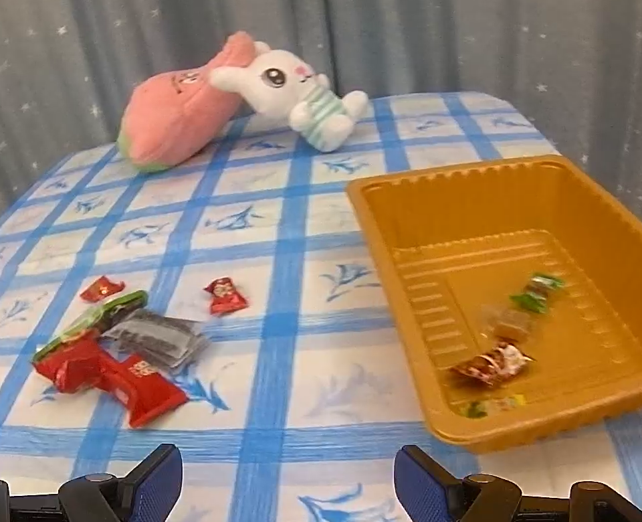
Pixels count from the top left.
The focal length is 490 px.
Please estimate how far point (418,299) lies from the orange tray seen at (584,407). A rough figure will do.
My estimate is 186 millimeters.
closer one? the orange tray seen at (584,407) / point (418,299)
The orange tray seen at (584,407) is closer to the camera.
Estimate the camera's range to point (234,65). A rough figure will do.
Looks like 602 millimeters.
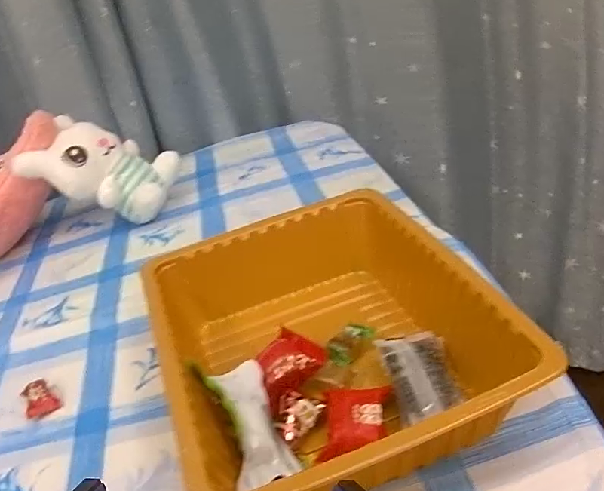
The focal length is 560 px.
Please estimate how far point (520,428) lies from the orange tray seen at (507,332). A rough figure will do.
My estimate is 62 millimeters.
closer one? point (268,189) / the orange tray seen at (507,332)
The orange tray seen at (507,332) is closer to the camera.
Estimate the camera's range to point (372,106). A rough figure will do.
Looks like 954 millimeters.
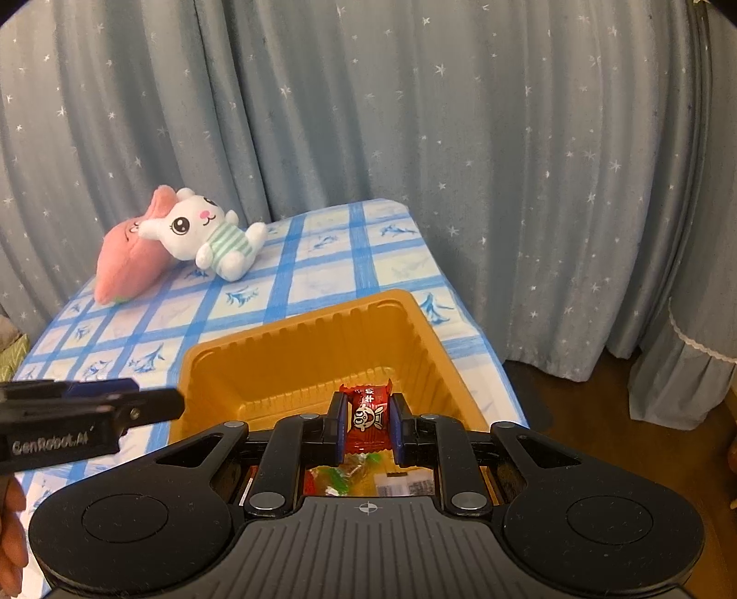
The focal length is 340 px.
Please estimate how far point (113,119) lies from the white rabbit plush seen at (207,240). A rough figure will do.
My estimate is 468 millimeters.
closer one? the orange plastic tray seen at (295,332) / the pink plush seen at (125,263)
The orange plastic tray is closer to the camera.
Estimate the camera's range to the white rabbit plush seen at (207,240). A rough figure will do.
Looks like 456 millimeters.
